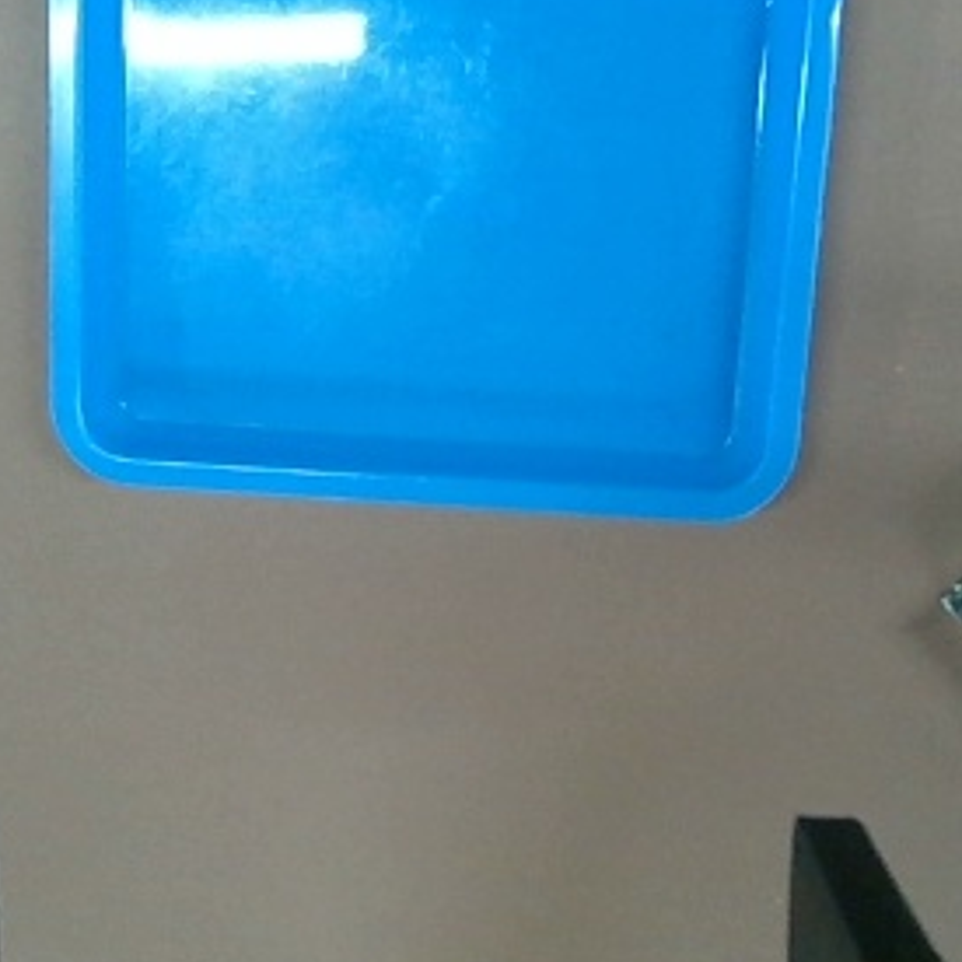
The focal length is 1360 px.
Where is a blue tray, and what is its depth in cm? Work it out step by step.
Position in the image: (439, 180)
Edges: (53, 173), (818, 217)
Apparent span = √((818 − 53)² + (217 − 173)²) = 766 px
True span ≈ 33.2 cm
Distance = focal length × true span ÷ apparent span = 1360 × 33.2 ÷ 766 = 58.9 cm
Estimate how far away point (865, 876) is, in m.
0.134
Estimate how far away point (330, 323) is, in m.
0.621
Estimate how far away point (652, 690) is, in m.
0.652
